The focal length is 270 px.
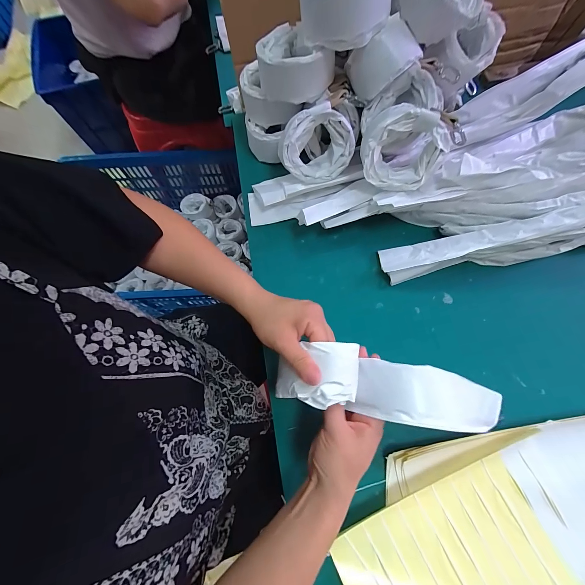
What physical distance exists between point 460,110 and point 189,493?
650 mm

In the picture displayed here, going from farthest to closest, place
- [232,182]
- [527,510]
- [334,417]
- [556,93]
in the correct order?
1. [232,182]
2. [556,93]
3. [527,510]
4. [334,417]

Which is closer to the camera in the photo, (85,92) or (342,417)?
(342,417)

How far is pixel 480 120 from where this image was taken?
1.481 ft

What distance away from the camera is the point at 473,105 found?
46.3 centimetres

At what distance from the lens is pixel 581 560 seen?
302 mm

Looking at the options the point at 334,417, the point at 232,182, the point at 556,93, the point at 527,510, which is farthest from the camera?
the point at 232,182

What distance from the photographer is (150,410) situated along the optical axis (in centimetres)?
21.9

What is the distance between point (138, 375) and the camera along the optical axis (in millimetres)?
223

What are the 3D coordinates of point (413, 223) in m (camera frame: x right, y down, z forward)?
(0.191, -0.109, 0.431)

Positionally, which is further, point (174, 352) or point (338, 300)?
point (338, 300)

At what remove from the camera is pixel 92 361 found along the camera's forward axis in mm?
198

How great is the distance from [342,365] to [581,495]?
0.34 metres

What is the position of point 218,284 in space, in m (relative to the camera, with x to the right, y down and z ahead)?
(-0.087, -0.009, 0.318)

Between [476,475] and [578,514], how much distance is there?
113 millimetres

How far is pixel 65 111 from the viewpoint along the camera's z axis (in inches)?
44.93

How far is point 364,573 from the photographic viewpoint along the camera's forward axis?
0.955 feet

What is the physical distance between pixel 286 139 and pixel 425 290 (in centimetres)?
28.7

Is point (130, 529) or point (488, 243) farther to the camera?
point (488, 243)

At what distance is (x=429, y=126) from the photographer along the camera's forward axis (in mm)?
329

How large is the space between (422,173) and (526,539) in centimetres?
43.7

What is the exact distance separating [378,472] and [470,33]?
2.016 feet

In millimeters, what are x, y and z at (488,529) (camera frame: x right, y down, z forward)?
(223, 269, 311)
